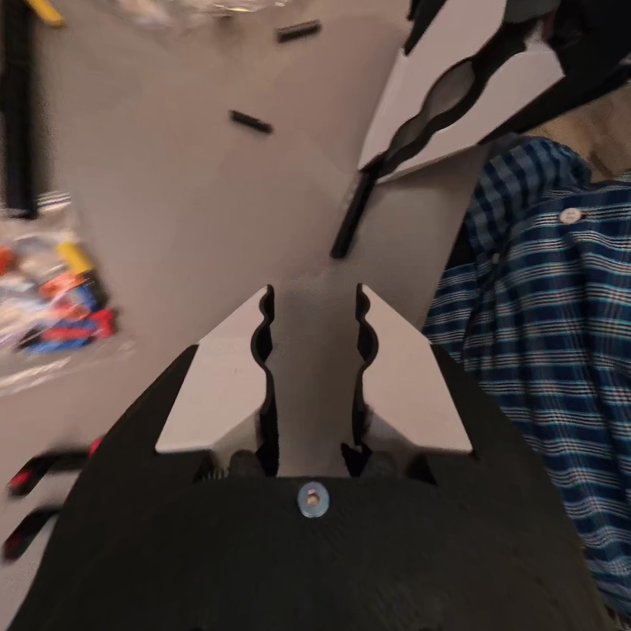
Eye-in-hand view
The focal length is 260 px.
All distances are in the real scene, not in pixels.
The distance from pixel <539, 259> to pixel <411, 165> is 12 centimetres.
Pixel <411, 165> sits 17 centimetres from the camera.
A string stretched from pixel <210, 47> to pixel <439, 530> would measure 23 centimetres.
